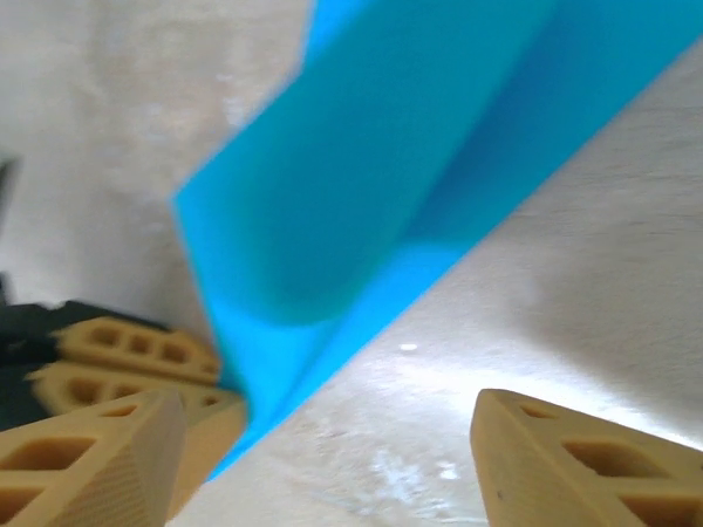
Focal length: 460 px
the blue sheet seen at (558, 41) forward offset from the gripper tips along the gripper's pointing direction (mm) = 29
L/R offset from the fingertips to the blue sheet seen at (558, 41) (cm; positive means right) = 4
